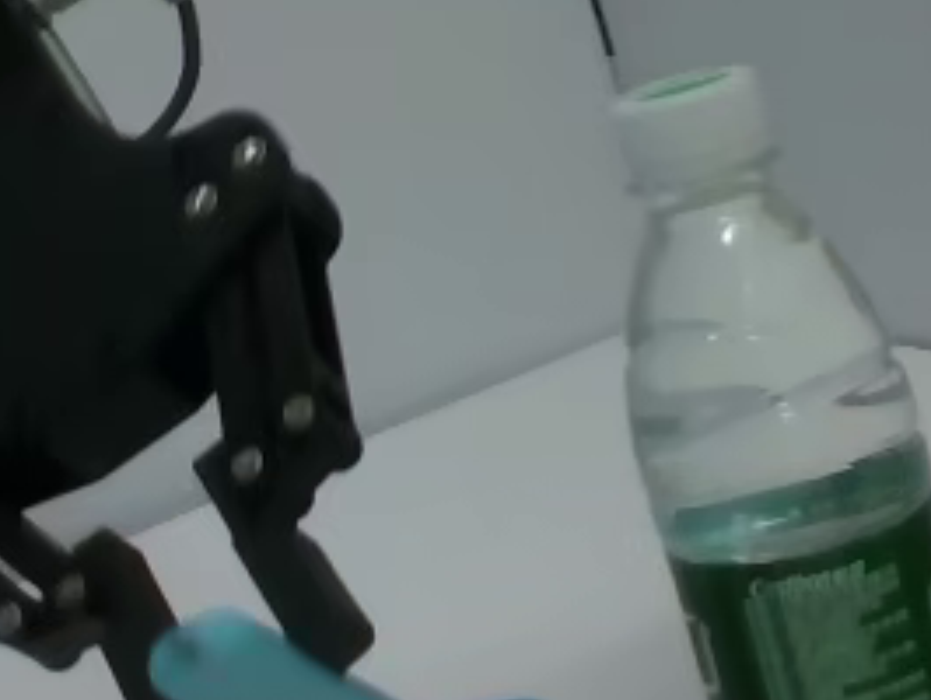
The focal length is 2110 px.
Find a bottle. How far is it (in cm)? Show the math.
Pixel: (771, 407)
Opposite edges: (658, 526), (926, 457)
Size in the image = sqrt((926 - 658)^2 + (526 - 457)^2) = 277 px
Real size ≈ 5.7 cm
Depth = focal length * real size / size in the image = 2110 * 5.7 / 277 = 43.4 cm
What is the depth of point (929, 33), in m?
0.745
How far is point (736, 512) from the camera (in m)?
0.433
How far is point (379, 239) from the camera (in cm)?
91.8
